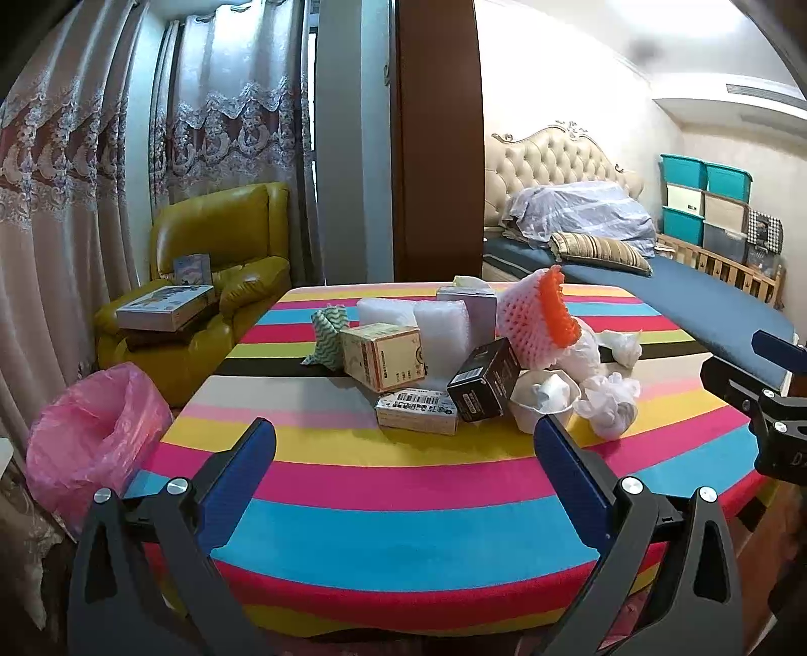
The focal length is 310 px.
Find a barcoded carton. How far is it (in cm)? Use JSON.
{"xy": [427, 411], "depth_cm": 26.4}
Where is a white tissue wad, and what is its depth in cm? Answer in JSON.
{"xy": [609, 406], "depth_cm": 22.2}
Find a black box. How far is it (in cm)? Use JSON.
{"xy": [480, 390], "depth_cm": 24.3}
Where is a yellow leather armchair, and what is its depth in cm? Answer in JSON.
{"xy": [239, 226], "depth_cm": 134.1}
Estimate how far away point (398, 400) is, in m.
0.277
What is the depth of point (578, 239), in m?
1.370
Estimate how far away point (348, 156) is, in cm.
141.6
